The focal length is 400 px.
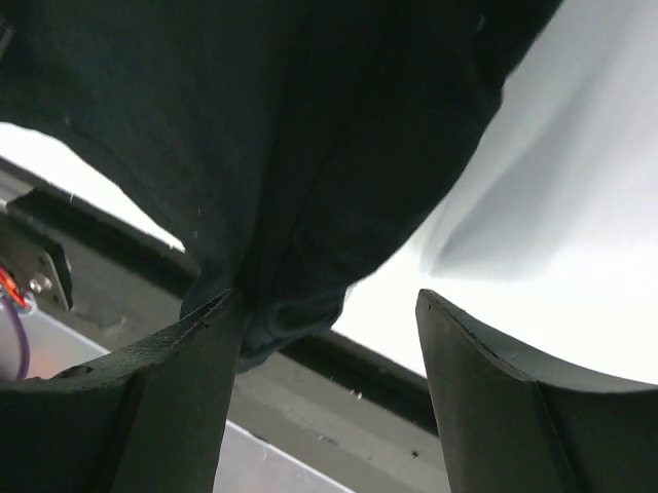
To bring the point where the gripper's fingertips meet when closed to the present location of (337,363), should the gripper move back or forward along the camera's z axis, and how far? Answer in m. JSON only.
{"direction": "forward", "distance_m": 0.079}

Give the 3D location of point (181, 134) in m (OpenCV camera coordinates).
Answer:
(-0.056, -0.042, 0.146)

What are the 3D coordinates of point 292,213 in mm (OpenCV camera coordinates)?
(-14, -12, 138)

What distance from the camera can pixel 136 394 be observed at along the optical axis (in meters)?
0.07

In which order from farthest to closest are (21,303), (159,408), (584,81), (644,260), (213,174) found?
(21,303) > (213,174) > (644,260) > (584,81) > (159,408)

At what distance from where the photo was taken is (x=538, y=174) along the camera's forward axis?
119mm

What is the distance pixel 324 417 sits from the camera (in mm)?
254

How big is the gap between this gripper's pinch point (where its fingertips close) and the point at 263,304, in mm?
25

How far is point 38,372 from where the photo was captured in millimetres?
452

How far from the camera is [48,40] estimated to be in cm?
14.7

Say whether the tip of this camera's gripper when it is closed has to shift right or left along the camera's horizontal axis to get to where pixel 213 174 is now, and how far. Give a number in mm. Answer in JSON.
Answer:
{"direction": "left", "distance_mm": 44}

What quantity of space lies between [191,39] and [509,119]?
9.8 centimetres

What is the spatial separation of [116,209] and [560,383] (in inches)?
8.61

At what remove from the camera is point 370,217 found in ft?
0.42

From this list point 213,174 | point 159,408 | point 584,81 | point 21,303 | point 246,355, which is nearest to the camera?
point 159,408

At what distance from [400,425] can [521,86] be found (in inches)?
7.40

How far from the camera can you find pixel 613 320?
13.9cm

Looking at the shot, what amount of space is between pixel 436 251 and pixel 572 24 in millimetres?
80

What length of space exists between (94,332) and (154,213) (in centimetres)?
18.8

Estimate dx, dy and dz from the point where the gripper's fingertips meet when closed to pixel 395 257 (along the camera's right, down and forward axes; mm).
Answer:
(26, -14, 11)

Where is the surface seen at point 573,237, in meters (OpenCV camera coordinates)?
(0.076, -0.004, 0.127)

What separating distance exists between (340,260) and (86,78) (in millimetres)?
121

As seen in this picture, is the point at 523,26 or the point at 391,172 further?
the point at 391,172

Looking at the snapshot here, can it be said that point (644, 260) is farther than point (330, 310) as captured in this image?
No

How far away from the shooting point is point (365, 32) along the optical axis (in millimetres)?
103

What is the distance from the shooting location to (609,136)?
106mm

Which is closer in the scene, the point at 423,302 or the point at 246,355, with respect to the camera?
the point at 423,302
